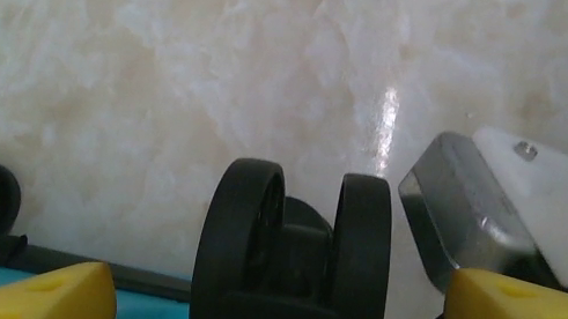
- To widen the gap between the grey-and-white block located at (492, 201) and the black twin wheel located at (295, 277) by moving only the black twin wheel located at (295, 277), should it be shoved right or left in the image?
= left
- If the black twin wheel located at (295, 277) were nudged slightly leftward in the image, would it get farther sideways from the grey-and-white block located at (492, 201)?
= yes
